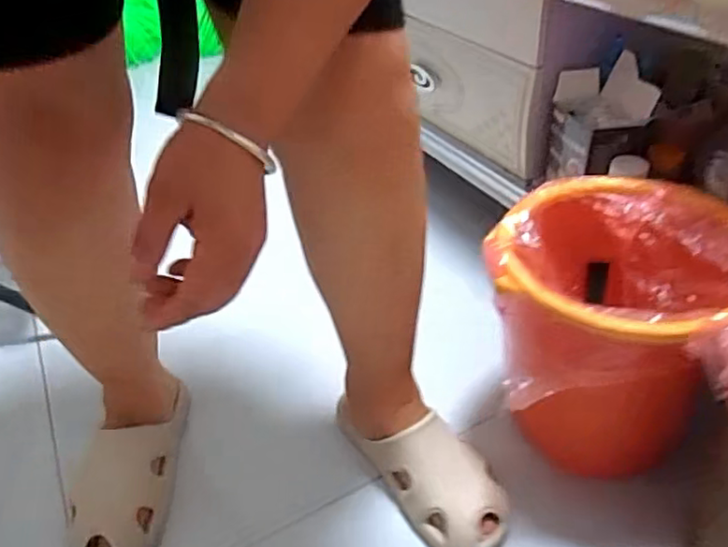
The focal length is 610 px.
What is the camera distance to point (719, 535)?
2.046 ft

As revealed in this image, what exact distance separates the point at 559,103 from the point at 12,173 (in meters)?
0.720

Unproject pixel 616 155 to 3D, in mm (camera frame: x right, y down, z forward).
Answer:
(340, -160, 824)

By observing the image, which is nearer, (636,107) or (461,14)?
(636,107)

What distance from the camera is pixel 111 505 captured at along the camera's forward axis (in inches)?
26.75

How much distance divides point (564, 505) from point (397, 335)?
27.6 centimetres

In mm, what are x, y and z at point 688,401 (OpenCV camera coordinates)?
(332, 131, 634)

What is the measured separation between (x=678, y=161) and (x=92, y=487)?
88.1 centimetres

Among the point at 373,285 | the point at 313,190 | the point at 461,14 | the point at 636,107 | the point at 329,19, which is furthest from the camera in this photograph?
the point at 461,14

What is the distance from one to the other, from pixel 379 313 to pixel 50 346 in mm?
593

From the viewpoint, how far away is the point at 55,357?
3.060 feet

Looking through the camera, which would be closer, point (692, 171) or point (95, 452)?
point (95, 452)

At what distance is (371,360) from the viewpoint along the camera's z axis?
2.148 feet

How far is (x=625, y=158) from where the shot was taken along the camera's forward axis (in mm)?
811

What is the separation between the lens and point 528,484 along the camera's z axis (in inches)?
28.94

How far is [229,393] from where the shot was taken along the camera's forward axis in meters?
0.846

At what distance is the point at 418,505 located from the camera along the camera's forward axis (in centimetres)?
65.9

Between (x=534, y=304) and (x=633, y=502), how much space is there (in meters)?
0.249

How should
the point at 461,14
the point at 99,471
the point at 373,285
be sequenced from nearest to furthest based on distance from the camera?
the point at 373,285 < the point at 99,471 < the point at 461,14

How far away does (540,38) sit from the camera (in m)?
0.837

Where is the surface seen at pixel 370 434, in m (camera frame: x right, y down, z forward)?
(0.007, 0.175, 0.673)

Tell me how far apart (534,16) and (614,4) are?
0.163m

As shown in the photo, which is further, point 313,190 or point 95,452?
point 95,452
